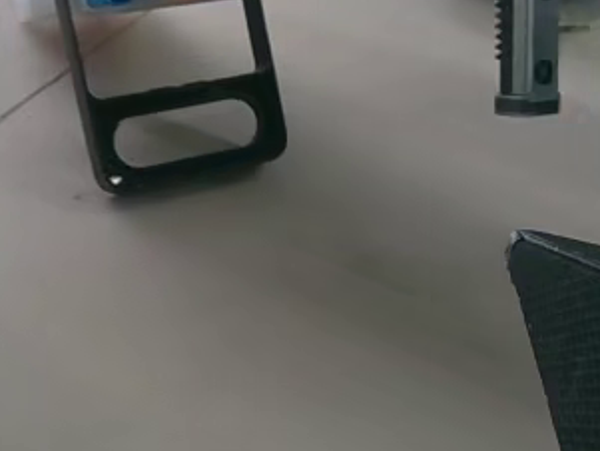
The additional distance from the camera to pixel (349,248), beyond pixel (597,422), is 191mm.
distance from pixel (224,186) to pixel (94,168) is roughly 49mm
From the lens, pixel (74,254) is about 254mm away.
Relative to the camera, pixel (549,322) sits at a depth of 98mm.
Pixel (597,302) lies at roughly 87mm from the camera.
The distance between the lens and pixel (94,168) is 281mm.
